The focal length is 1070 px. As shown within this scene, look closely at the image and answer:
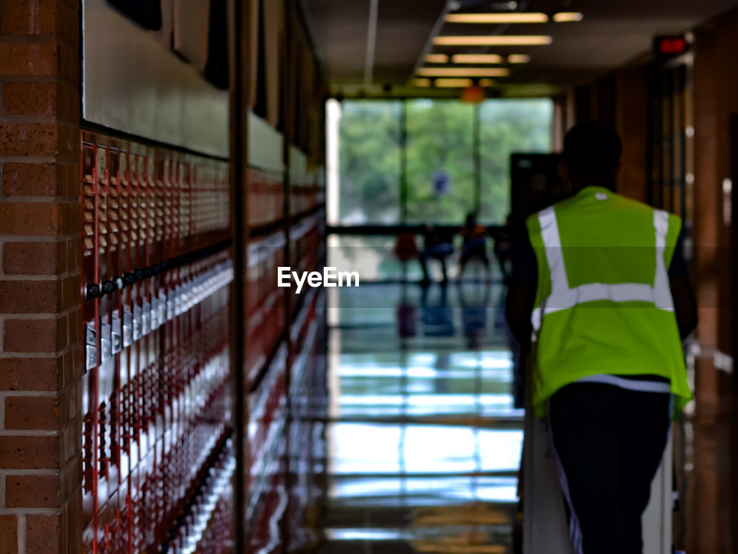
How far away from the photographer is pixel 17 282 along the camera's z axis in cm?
173

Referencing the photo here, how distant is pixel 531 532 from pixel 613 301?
74cm

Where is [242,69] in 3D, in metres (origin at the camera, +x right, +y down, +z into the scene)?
(-0.52, -0.86, 4.46)

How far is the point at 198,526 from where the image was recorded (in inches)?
130

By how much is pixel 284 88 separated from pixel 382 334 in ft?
12.3

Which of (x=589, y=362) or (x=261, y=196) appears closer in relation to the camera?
(x=589, y=362)

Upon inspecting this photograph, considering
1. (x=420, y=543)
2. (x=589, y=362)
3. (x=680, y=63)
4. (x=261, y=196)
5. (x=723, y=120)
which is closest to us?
(x=589, y=362)

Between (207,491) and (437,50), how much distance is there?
1028 cm

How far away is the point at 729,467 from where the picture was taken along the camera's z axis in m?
5.05

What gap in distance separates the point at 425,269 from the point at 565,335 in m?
13.8

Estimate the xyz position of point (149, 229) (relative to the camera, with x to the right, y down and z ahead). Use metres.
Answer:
(-0.53, -0.11, 2.61)

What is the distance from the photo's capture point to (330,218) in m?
19.7

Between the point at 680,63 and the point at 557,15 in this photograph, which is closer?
the point at 557,15

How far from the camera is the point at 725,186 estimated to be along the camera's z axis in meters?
9.83

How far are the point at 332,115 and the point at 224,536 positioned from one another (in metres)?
16.1

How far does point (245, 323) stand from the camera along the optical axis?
15.0 ft

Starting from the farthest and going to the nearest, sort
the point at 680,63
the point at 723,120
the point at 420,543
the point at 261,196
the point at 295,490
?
1. the point at 680,63
2. the point at 723,120
3. the point at 261,196
4. the point at 295,490
5. the point at 420,543

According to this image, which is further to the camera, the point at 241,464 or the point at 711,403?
the point at 711,403

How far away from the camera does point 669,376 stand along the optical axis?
2.48m

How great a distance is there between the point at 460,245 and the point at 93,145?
55.5 ft

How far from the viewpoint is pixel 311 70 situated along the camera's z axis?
12916 millimetres

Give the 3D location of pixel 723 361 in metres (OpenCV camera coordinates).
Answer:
(2.93, 0.70, 8.86)

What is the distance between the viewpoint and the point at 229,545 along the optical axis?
381 centimetres
